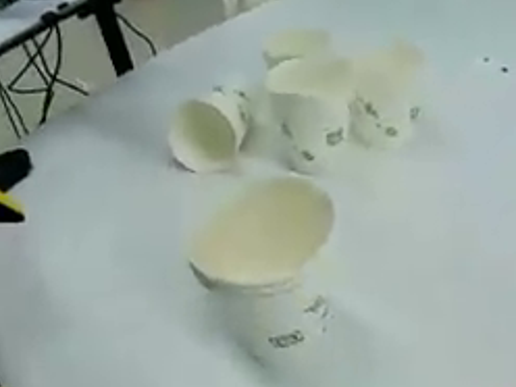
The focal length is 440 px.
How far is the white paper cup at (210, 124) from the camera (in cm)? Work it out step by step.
Physical size: about 8.3 cm
Endpoints: (195, 171), (222, 88)
Size in pixels = sqrt((222 - 195)^2 + (171 - 88)^2) = 87 px
Distance = focal length * physical size / size in pixels = 440 * 8.3 / 87 = 42.0 cm
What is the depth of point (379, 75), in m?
0.33
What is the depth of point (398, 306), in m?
0.26
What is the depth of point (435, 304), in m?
0.26
